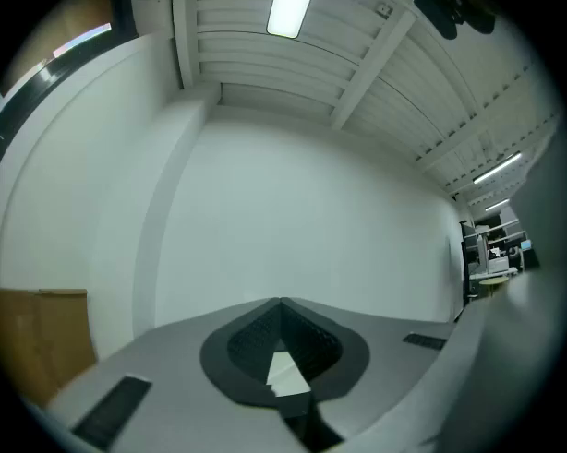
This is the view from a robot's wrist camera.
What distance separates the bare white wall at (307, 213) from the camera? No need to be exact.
41 inches
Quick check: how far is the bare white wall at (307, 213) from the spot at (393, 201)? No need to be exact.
47 inches
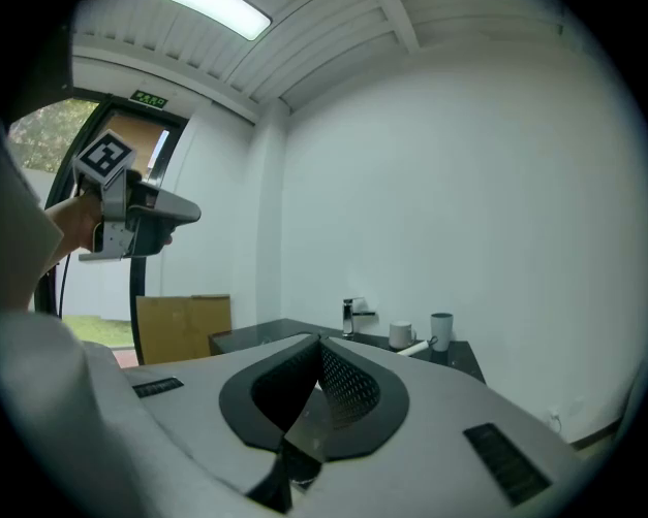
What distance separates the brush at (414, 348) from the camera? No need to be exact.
16 inches
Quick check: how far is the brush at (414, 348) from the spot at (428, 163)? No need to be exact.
33 inches
